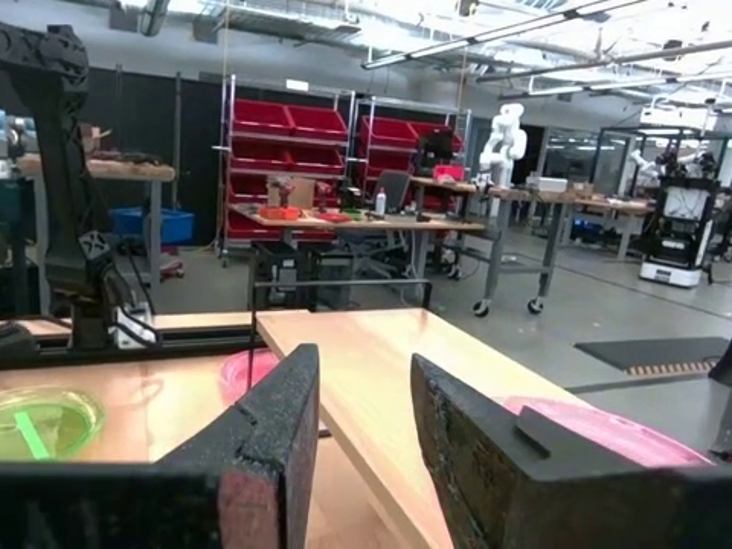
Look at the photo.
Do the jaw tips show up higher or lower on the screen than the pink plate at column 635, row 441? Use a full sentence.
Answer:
The jaw tips are higher in the image.
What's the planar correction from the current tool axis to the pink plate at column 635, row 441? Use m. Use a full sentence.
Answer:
To center the pink plate at column 635, row 441 on the tool axis, the gripper moves 0.186 m right and 0.141 m down.
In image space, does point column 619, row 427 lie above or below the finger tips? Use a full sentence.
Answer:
In the photo, point column 619, row 427 is below the finger tips.
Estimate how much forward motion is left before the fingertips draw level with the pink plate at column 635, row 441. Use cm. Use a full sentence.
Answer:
Projected onto the approach axis, the distance from the fingertips to the pink plate at column 635, row 441 comes to 14.7 cm.
